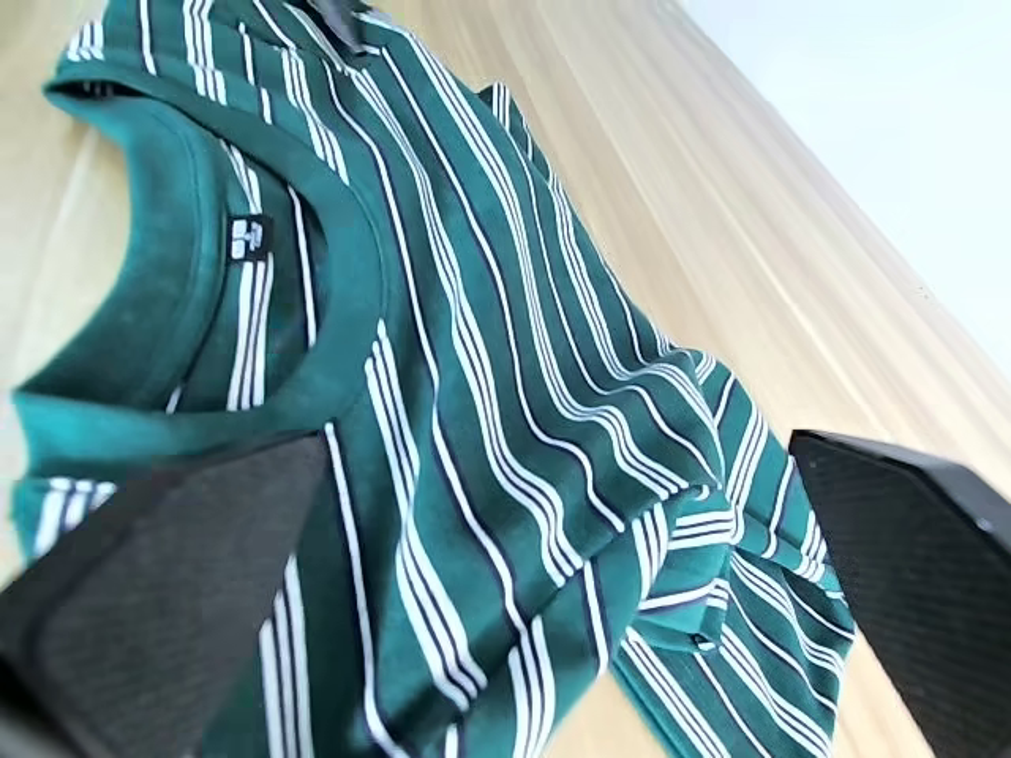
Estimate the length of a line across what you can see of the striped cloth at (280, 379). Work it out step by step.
Real size ~ 26.9 cm
Edge pixels: (32, 379), (736, 379)
Size in the image = 736 - 32 = 704 px
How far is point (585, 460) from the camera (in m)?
0.158
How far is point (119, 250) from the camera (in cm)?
15.2
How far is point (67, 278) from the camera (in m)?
0.140
